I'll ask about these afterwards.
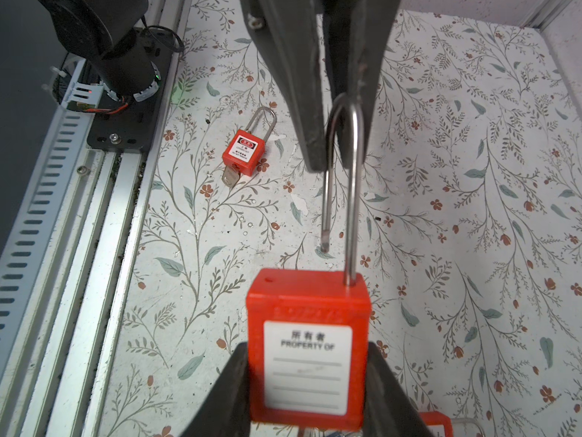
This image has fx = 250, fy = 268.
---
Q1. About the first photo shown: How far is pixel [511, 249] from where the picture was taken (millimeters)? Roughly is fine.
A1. 329

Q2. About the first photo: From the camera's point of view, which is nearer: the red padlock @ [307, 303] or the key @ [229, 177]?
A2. red padlock

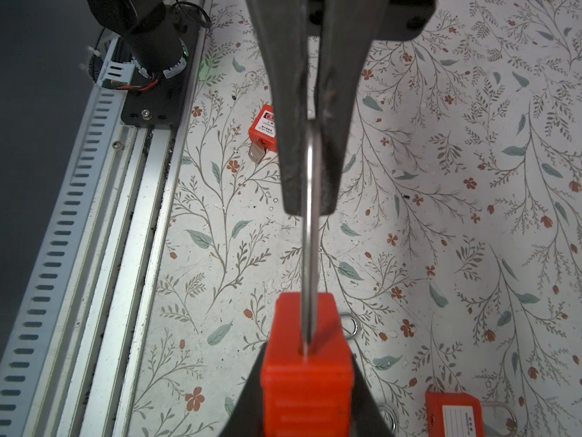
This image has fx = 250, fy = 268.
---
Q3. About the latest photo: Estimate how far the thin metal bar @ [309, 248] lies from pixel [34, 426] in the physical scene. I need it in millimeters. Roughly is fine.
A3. 348

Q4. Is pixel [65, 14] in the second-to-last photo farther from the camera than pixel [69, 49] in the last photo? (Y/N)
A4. N

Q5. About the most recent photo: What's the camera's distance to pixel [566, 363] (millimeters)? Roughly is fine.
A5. 260

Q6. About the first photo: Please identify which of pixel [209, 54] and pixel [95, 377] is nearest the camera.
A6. pixel [95, 377]

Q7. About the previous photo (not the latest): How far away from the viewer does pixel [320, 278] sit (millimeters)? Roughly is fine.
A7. 87

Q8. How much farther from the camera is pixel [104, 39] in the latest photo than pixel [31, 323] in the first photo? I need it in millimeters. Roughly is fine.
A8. 113

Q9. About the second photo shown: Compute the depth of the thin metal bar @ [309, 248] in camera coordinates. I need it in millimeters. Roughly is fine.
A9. 60

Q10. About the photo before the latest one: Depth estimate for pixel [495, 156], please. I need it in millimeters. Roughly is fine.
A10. 378

